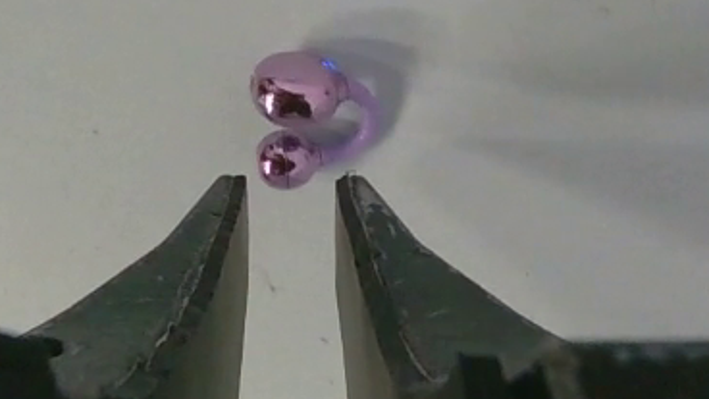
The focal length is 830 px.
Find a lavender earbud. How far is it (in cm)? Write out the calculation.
Position in the image: (301, 87)
Opposite edges: (273, 121), (378, 112)
Apparent span = √((378 − 273)² + (121 − 112)²) = 105 px
Real span ≈ 2.2 cm
Distance from the camera = focal length × real span / apparent span = 830 × 2.2 / 105 = 17.4 cm
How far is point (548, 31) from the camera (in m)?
0.160
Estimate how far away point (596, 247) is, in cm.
17.2
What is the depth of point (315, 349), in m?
0.196
